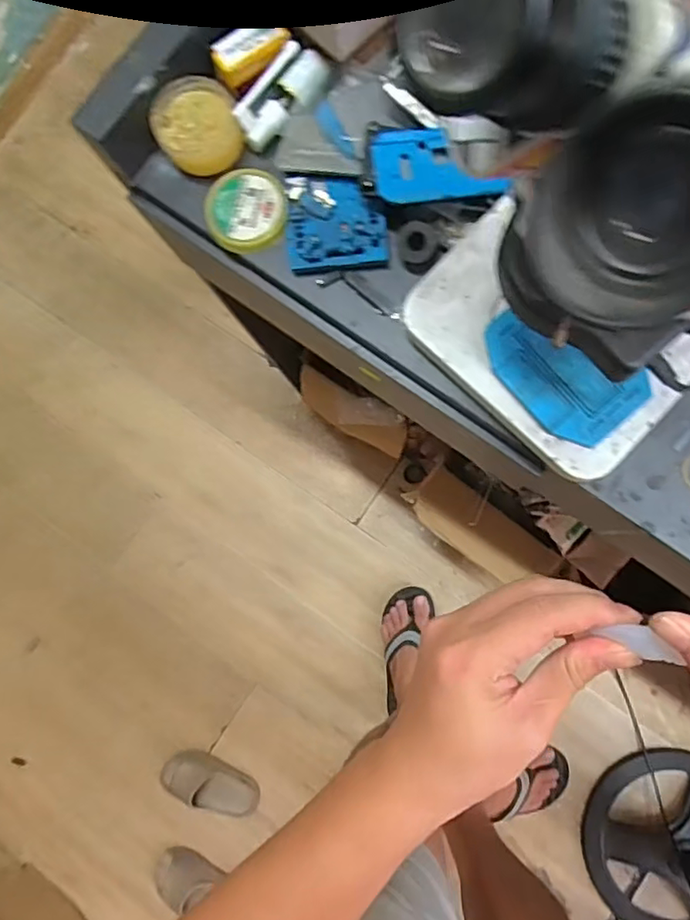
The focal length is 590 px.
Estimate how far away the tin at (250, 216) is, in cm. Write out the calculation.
Endpoints: (245, 168), (245, 253)
True span ≈ 7.2 cm
Span in the image = 253 − 168 = 85 px
Depth = focal length × true span / span in the image = 590 × 7.2 / 85 = 50.0 cm
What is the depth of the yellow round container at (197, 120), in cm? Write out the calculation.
Endpoints: (197, 75), (197, 177)
True span ≈ 8.8 cm
Span in the image = 177 − 75 = 102 px
Depth = focal length × true span / span in the image = 590 × 8.8 / 102 = 50.9 cm
